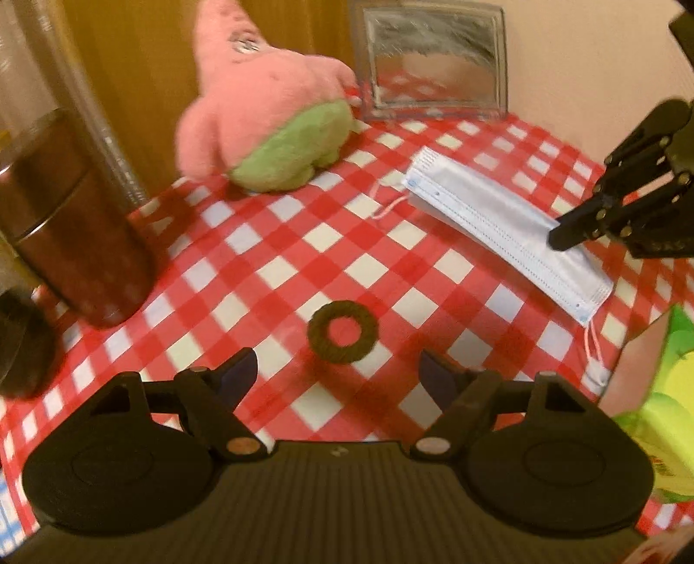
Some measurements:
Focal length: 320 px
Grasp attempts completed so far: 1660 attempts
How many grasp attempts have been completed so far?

So far, 1660 grasp attempts have been completed.

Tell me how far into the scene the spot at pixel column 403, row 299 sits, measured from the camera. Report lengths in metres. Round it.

0.25 m

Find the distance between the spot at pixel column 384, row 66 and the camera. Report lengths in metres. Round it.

0.35 m

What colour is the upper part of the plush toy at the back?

The upper part of the plush toy is pink.

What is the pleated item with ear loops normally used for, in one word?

Protection

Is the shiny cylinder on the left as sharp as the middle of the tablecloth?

No, the cylinder on the left looks blurrier than the middle of the tablecloth.

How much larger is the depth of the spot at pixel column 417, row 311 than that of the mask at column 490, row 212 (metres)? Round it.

0.05 m

